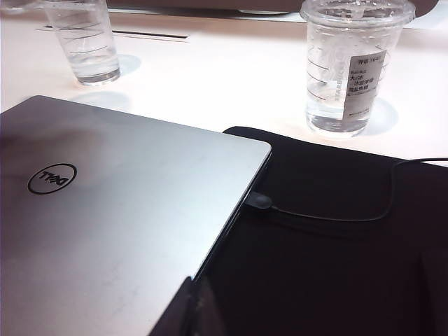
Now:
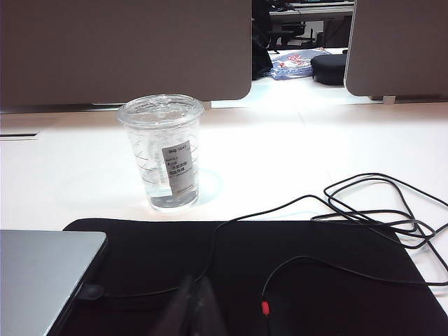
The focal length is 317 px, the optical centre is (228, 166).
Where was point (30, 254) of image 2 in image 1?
[196, 150]
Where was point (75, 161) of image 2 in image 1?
[224, 68]
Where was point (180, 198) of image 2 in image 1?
[349, 123]
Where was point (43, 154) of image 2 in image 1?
[193, 57]
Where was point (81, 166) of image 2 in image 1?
[231, 74]
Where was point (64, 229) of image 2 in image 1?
[224, 132]
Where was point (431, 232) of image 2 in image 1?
out of view
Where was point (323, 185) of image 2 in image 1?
out of view
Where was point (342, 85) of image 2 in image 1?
out of view
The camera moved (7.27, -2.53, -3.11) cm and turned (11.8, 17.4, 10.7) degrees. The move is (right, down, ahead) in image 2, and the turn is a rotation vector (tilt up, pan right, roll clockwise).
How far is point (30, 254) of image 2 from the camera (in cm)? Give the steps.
Match in image 1: (196, 150)
Lens distortion: small
With the camera's turn undone = (196, 150) rotated by (-11.8, -17.4, -10.7) degrees = (95, 234)
Parallax in x = 95 - 30 = 65 px
Pixels from centre = 95 - 228 = -133 px
Depth = (focal length * move right - pixels from centre * move ahead) / parallax = (317 * 7.27 - (-133) * (-3.11)) / 65 = (2304.59 - 413.63) / 65 = 1890.96 / 65 = 29.1 cm
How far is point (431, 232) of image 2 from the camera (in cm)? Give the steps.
Match in image 1: out of view, so can't triangulate
Estimated depth ≈ 33.7 cm
